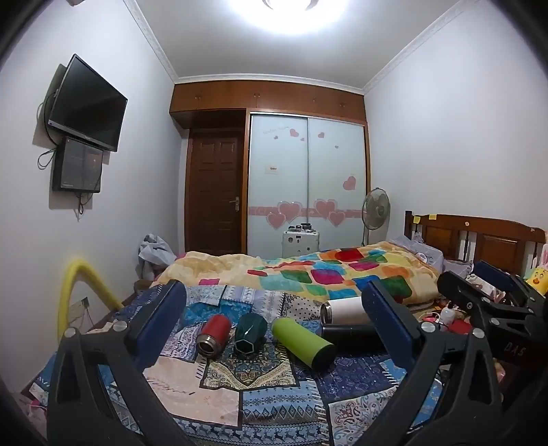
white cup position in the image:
column 343, row 310
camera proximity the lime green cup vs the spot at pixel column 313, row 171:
The lime green cup.
